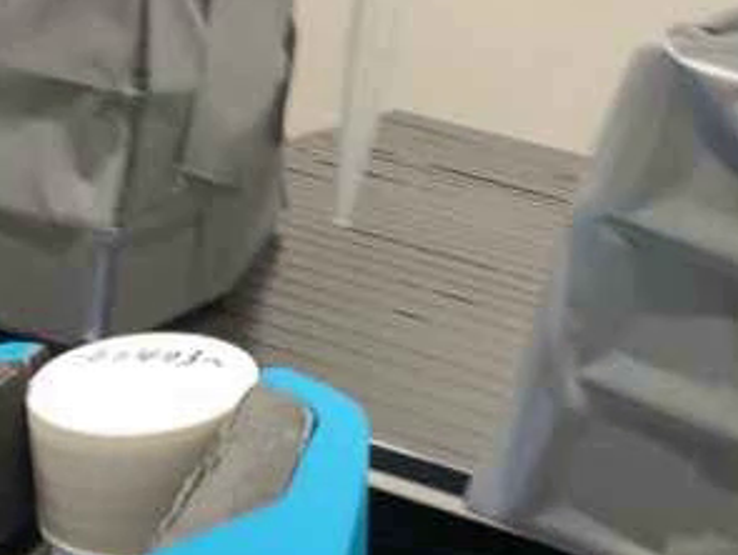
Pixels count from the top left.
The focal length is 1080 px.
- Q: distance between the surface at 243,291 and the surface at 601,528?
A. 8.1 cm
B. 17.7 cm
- B
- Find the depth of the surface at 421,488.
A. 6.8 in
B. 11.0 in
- B
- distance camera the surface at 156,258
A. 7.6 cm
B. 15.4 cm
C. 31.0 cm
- C
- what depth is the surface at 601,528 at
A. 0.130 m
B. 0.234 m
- B
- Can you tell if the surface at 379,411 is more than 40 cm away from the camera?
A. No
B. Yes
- A
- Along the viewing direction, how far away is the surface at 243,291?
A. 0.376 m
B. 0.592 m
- A
